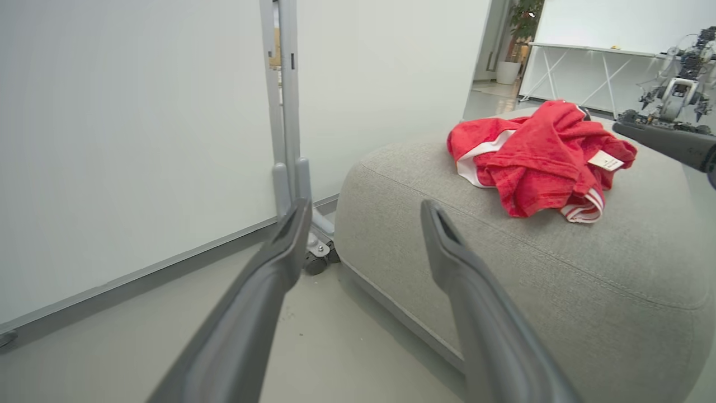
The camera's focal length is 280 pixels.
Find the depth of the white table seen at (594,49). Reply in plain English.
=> The camera is 277.2 cm from the white table seen at (594,49).
